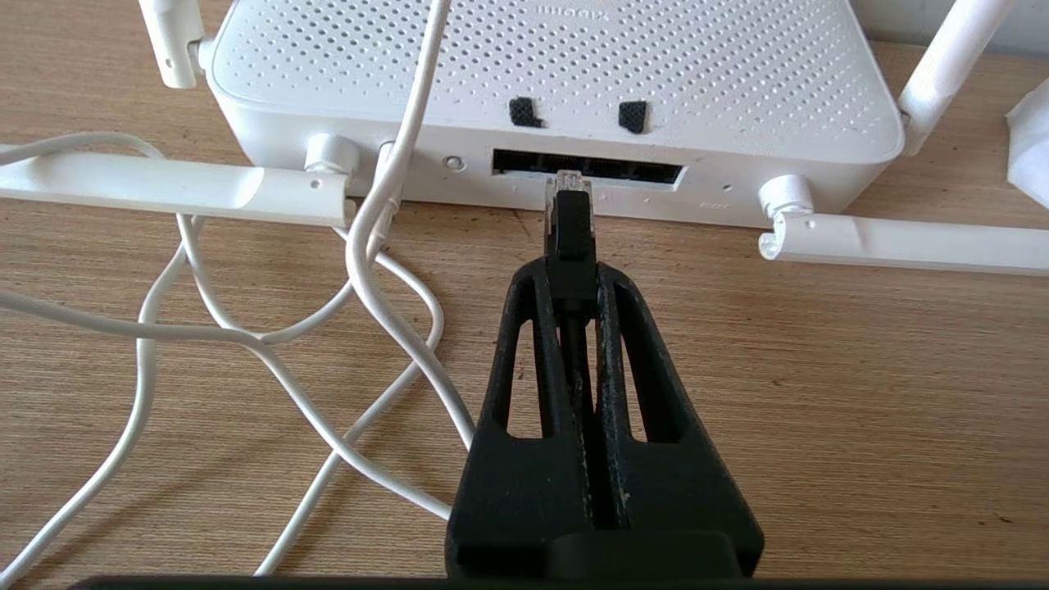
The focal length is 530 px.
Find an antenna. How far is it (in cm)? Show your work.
Position in the image: (930, 84)
Edge pixels: (923, 54), (964, 80)
Size in pixels = sqrt((964 - 923)**2 + (80 - 54)**2) = 49 px
Physical size ~ 1.4 cm
Depth = focal length * physical size / size in pixels = 530 * 1.4 / 49 = 15.1 cm
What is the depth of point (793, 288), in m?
0.165
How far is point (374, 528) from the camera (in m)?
0.125
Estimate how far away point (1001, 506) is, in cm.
13.9
